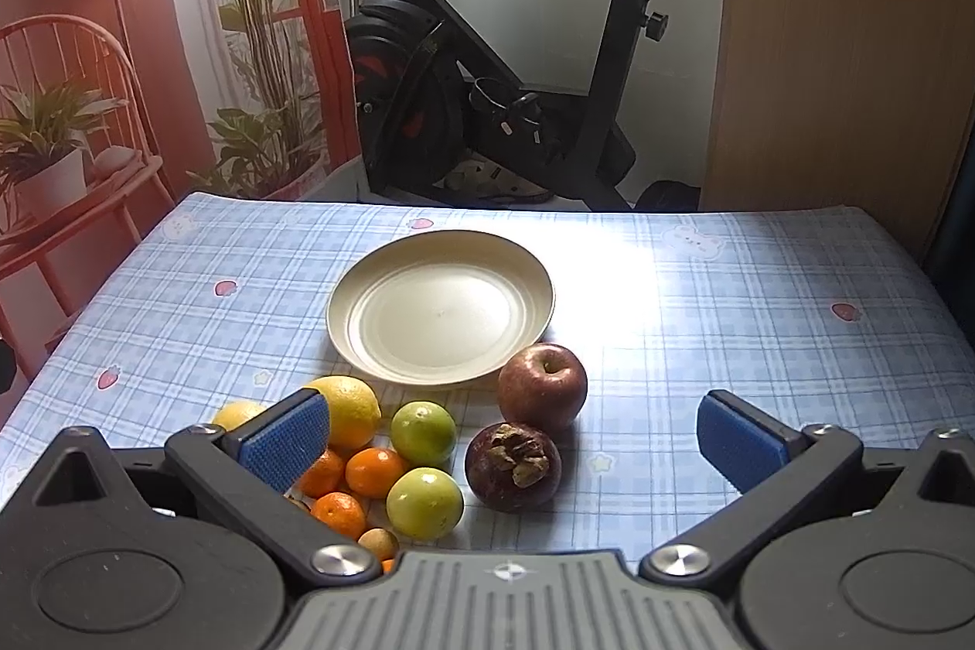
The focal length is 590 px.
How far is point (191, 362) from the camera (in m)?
0.450
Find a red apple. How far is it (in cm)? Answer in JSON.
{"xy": [541, 385], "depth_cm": 35.6}
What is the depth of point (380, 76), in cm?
127.1
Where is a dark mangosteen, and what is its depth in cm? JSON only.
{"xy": [512, 467], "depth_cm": 31.1}
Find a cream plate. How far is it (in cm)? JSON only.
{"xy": [441, 319], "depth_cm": 47.8}
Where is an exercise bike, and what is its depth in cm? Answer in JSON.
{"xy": [455, 25], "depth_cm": 111.9}
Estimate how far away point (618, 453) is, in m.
0.372
